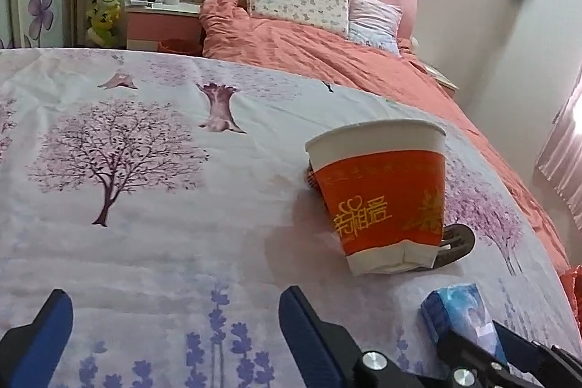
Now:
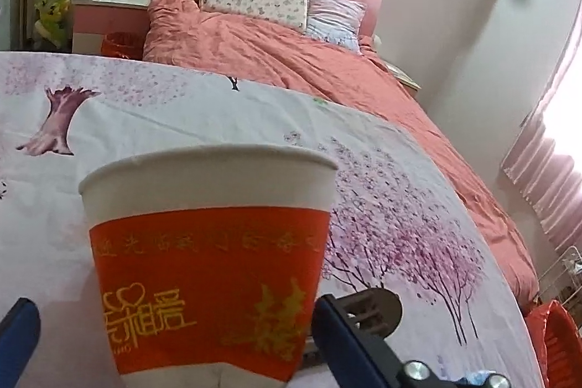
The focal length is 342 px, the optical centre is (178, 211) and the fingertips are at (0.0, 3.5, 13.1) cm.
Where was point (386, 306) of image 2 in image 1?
[465, 234]
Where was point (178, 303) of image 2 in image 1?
[383, 204]
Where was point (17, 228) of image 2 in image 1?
[229, 180]
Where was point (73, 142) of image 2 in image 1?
[240, 124]
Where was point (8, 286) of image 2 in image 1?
[239, 218]
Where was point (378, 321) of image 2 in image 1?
[461, 243]
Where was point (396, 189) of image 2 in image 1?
[455, 168]
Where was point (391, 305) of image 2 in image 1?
[467, 234]
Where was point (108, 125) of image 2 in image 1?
[259, 113]
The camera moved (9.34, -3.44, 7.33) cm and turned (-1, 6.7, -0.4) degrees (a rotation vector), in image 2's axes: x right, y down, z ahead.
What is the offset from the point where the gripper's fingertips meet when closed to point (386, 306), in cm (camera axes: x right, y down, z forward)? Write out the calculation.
In image 1: (465, 234)
Lens distortion: too large to triangulate
Estimated depth ≈ 15.3 cm
Right of the camera ≈ 11.2 cm
Down from the camera ≈ 5.1 cm
From the fingertips = (right, down, depth) - fingertips = (11.2, 5.1, 15.3) - (0.0, 3.5, 13.1) = (11.2, 1.6, 2.2) cm
Is that point where the fingertips would close? no
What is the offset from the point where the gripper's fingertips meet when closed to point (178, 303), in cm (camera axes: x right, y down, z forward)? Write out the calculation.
In image 1: (383, 204)
Lens distortion: too large to triangulate
Estimated depth ≈ 10.1 cm
Right of the camera = (x - centre x) * depth / focal length = (178 - 178) * 10.1 / 342 = 0.0 cm
Down from the camera = (y - centre y) * depth / focal length = (303 - 211) * 10.1 / 342 = 2.7 cm
From the fingertips = (right, down, depth) - fingertips = (0.0, 2.7, 10.1) - (0.0, 3.5, 13.1) = (0.0, -0.8, -3.0) cm
Is that point where the fingertips would close? maybe
